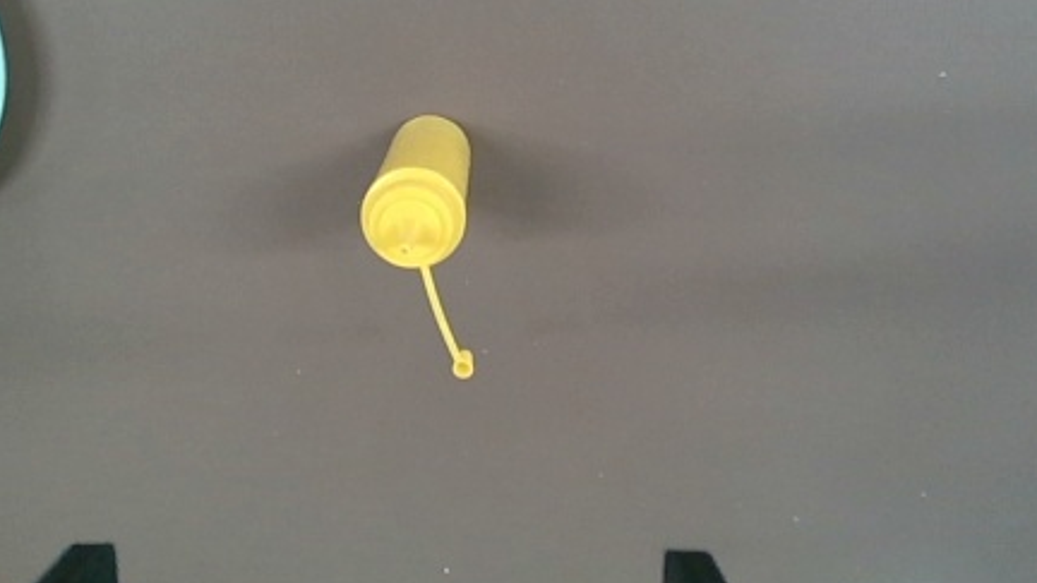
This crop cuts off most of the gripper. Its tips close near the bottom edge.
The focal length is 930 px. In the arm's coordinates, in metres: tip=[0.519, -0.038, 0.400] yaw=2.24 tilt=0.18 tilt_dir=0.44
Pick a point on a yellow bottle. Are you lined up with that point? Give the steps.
Yellow bottle: pixel (414, 202)
Spot straight below the gripper: (453, 193)
Offset right in the image ~ -0.017 m
Offset up in the image ~ -0.002 m
Image right, in the arm's axes = (cos(yaw), sin(yaw)) = (cos(2.24), sin(2.24)) = (-0.620, 0.784)
Image up, in the arm's axes = (-sin(yaw), cos(yaw)) = (-0.784, -0.620)
Move = offset right * image right + offset up * image up = -0.017 * (-0.620, 0.784) + (-0.002) * (-0.784, -0.620) = (0.012, -0.012) m
New position = tip + move = (0.519, -0.038) + (0.012, -0.012) = (0.531, -0.050) m
Distance to move = sqrt(0.012**2 + (-0.012)**2) = 0.017 m
Lined up (within 0.02 m)? 0.017 < 0.02, so yes
